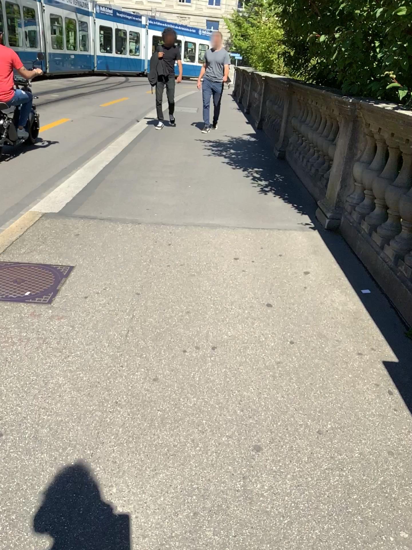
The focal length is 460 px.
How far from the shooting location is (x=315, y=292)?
2.90m

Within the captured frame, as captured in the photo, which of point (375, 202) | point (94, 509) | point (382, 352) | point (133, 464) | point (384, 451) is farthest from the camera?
point (375, 202)

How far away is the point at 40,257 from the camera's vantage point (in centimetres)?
311

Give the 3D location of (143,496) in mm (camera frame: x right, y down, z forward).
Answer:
(-204, 720, 1479)

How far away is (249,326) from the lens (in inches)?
97.3

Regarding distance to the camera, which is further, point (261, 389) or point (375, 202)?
point (375, 202)

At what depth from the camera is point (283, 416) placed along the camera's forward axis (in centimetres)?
185

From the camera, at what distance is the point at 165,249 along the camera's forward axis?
11.0 feet

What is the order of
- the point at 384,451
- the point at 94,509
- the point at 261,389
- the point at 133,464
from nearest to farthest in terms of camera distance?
the point at 94,509
the point at 133,464
the point at 384,451
the point at 261,389

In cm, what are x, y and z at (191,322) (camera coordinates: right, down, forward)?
(-9, 26, 246)

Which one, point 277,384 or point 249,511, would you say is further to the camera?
point 277,384

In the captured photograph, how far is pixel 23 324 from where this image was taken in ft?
7.66

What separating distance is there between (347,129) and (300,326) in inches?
82.9

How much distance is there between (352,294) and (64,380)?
5.99 ft

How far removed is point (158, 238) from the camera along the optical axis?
3.54m

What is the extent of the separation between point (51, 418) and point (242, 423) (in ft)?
2.43

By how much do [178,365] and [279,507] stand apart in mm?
812

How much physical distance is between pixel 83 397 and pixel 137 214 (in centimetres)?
232

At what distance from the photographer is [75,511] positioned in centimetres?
142

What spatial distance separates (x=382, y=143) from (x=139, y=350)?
7.55 ft

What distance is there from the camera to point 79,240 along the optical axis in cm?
339

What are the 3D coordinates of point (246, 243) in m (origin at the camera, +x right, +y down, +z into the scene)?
(0.31, -0.24, 3.57)
